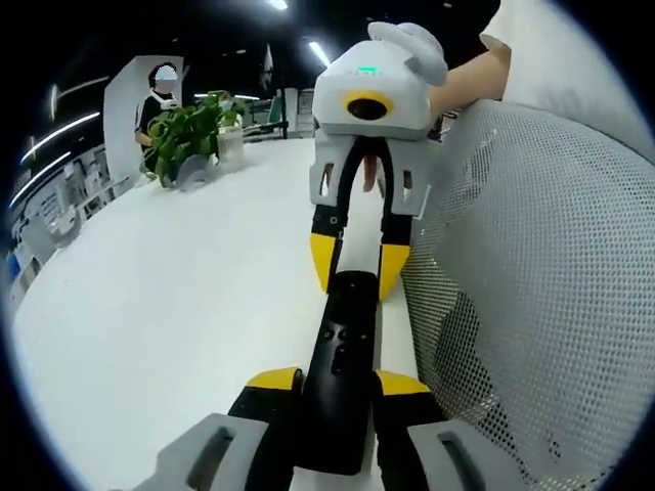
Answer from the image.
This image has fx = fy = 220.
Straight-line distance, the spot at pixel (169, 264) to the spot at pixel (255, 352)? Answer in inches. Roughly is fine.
Best guess: 7 in.
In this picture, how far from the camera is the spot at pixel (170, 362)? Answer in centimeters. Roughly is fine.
That's 12 cm.
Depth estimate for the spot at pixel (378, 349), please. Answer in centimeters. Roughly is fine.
Roughly 15 cm.
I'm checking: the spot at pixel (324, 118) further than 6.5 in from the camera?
No
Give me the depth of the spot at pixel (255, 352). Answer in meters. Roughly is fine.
Looks like 0.14 m.
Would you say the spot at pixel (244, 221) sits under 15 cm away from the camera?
No
